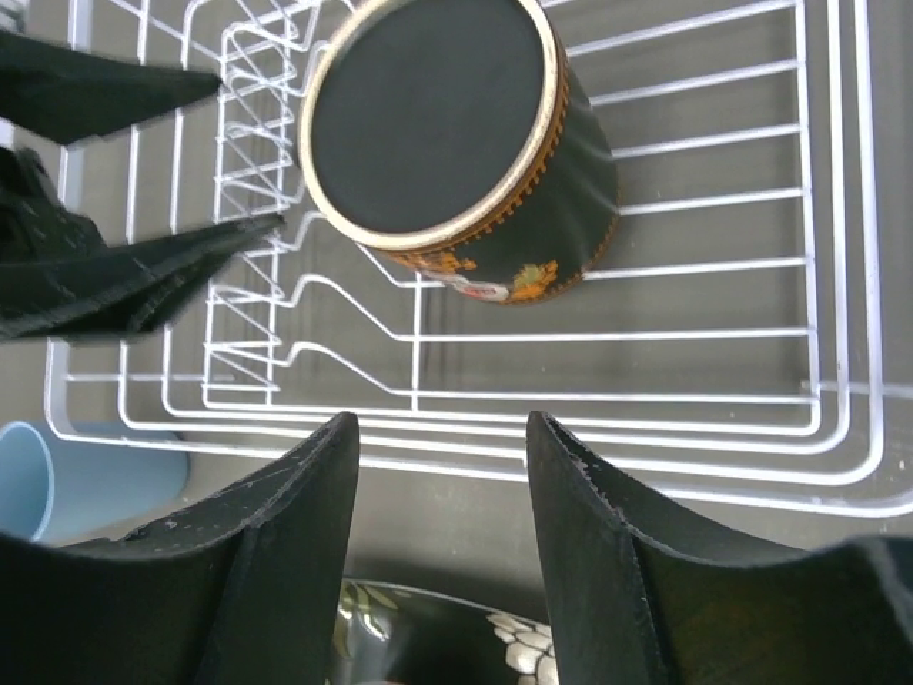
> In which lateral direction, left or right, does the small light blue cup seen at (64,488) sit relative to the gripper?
left
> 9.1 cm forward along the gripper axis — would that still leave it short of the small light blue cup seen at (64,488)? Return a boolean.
false
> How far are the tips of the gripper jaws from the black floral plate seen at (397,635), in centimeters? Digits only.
22.7
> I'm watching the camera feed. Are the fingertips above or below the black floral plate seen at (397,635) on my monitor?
above
